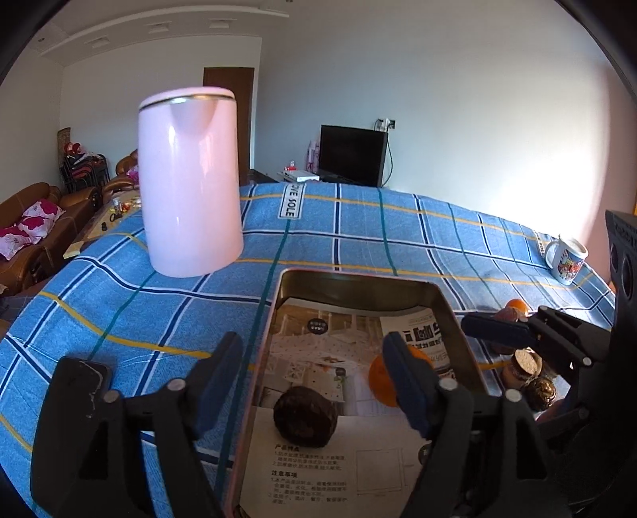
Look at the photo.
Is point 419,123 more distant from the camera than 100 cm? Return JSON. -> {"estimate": true}
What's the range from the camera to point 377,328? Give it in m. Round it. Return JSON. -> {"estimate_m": 0.22}
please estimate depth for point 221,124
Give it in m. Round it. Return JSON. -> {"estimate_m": 0.21}
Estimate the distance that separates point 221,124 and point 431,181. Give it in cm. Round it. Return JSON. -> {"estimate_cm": 151}
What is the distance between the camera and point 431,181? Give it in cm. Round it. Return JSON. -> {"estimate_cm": 136}
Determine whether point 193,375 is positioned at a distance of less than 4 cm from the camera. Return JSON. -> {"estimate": false}
